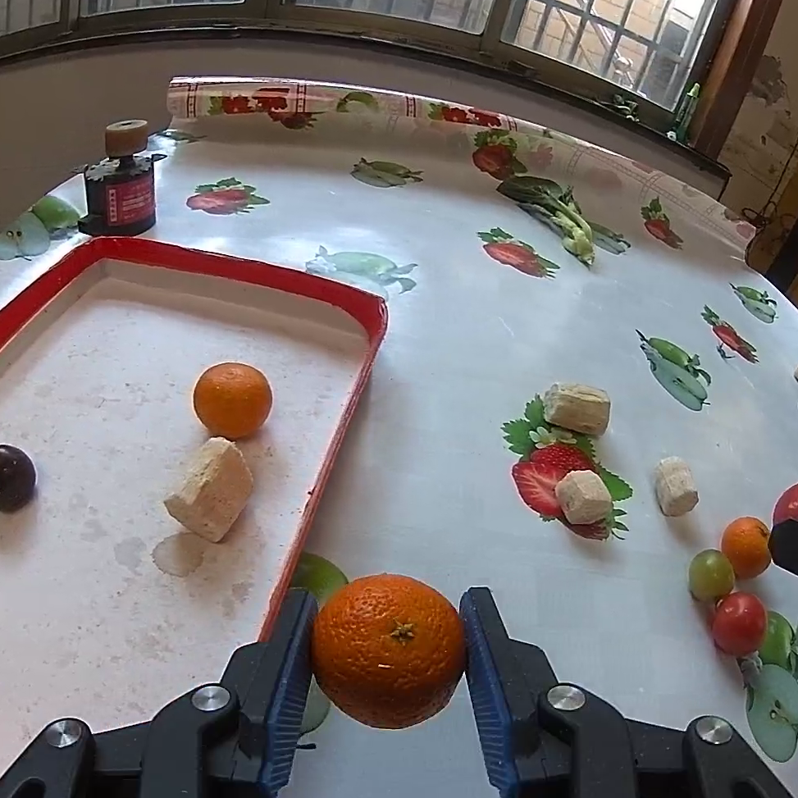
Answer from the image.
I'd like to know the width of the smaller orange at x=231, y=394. 3.3 centimetres
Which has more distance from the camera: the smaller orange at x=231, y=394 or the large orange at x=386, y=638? the smaller orange
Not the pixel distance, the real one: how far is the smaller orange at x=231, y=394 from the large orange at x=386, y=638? 14.2 centimetres
